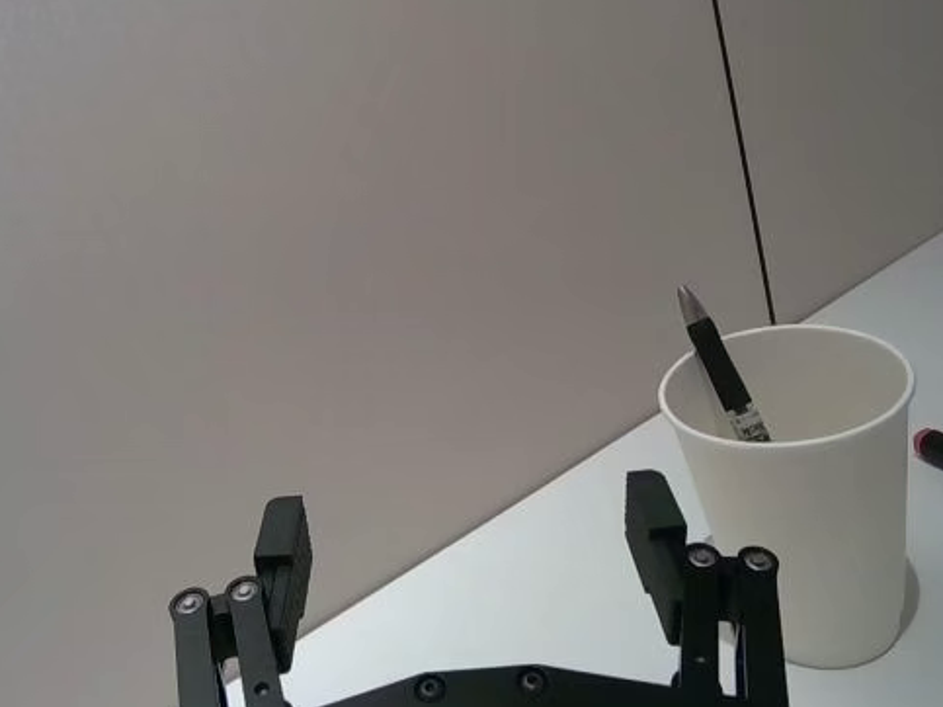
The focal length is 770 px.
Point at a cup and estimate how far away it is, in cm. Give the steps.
Position in the image: (817, 495)
Edge pixels: (698, 491), (904, 499)
Apparent size = sqrt((904 - 698)**2 + (499 - 491)**2) = 206 px
Real size ~ 7.2 cm
Distance from the camera = focal length * real size / apparent size = 770 * 7.2 / 206 = 26.9 cm
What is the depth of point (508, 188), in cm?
42.7
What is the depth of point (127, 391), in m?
0.34
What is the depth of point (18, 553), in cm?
33.0
